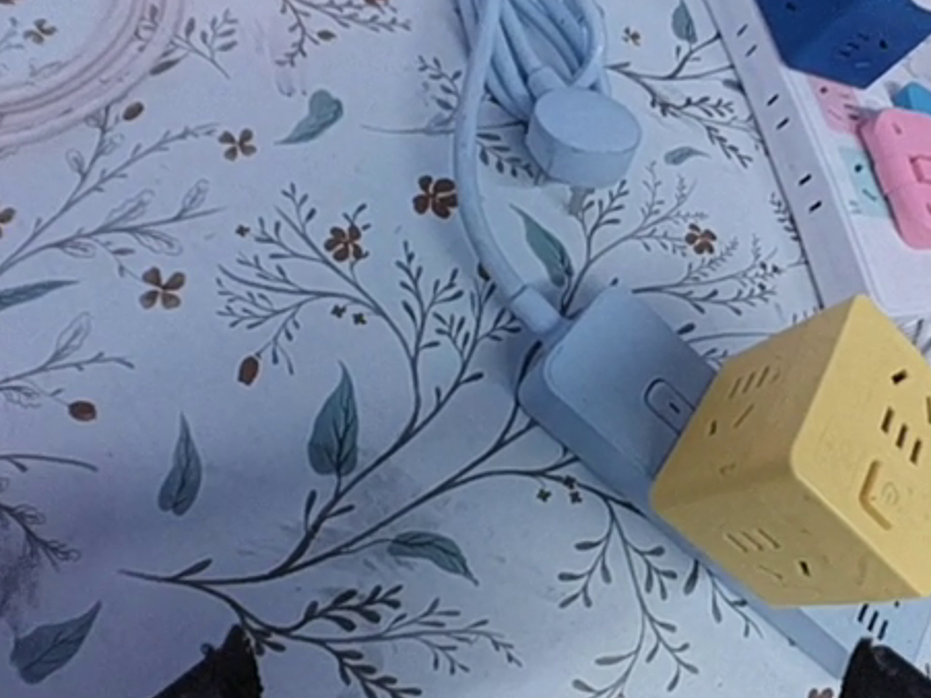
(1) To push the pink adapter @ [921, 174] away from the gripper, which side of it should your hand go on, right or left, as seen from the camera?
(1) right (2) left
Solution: 2
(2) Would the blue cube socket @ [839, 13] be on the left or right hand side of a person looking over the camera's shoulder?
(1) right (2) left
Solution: 1
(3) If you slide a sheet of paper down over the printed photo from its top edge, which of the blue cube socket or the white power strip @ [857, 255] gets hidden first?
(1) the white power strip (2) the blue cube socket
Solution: 2
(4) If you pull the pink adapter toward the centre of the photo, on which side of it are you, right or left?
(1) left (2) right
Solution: 1
